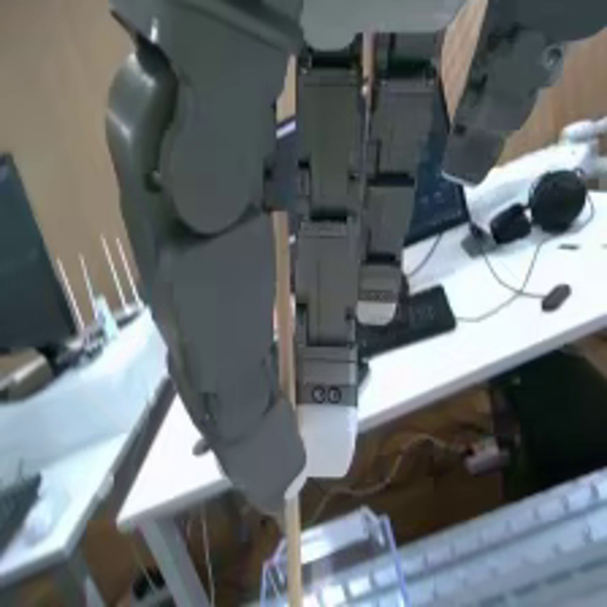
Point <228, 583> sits 1.38 m from the camera.
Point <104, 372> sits 0.91 m from the camera.
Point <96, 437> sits 0.95 m from the camera.
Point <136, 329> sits 1.09 m from the camera.
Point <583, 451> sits 0.76 m from the camera.
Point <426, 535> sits 1.27 m from the camera.
